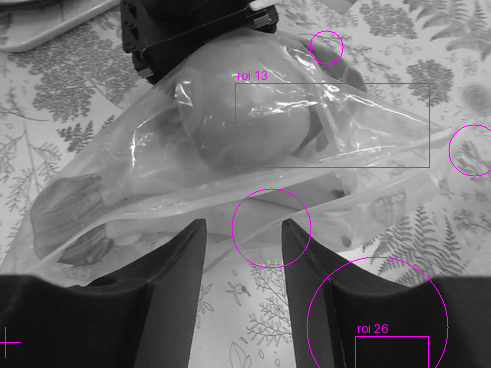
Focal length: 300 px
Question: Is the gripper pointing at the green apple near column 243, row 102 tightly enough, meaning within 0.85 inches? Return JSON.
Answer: {"estimate": false}

